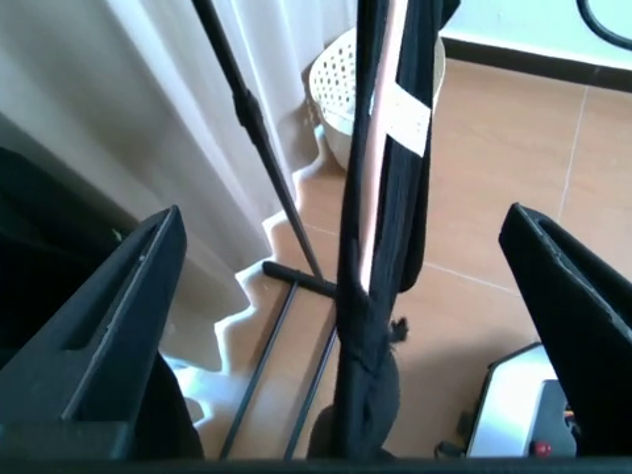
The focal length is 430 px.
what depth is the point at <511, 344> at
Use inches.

45.2

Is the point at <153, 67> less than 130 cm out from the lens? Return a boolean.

true

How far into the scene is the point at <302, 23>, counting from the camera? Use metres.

1.098

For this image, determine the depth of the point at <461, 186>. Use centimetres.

136.5

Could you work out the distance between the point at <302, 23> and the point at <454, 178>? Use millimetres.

664

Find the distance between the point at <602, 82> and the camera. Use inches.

55.3

